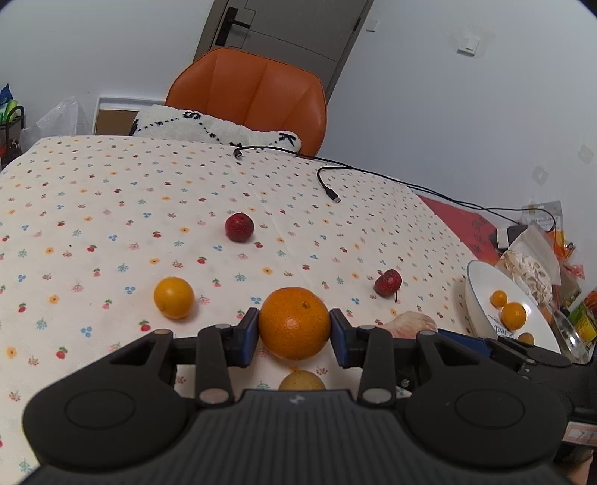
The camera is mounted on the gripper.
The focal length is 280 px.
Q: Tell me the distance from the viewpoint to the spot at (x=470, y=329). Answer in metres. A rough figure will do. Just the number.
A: 0.26
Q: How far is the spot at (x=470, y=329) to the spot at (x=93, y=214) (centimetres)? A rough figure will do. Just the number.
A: 40
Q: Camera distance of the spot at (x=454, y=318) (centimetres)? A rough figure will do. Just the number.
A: 27
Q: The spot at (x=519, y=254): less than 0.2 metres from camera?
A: No.
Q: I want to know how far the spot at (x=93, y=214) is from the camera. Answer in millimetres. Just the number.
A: 192
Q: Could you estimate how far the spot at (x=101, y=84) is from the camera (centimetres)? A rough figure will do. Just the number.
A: 101
